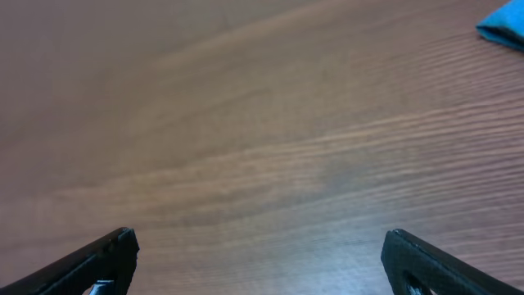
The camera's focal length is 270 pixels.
> Would you say the sky-blue cloth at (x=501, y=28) is less than 21 centimeters from the gripper's fingertips?
nope
